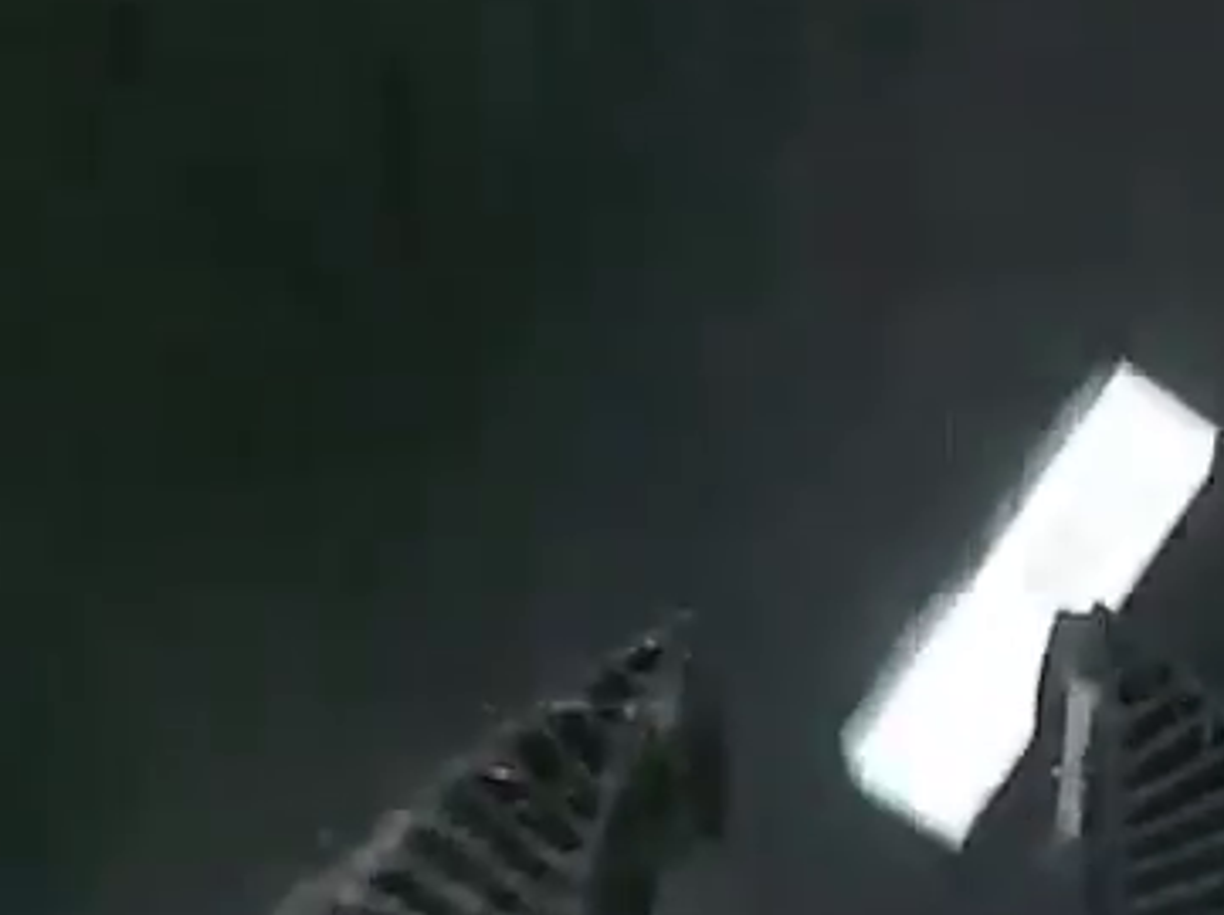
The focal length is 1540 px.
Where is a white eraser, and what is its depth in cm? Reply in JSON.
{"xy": [1039, 560], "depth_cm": 20.1}
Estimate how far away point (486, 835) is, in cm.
10.6
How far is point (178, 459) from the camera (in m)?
0.192
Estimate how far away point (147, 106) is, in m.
0.193
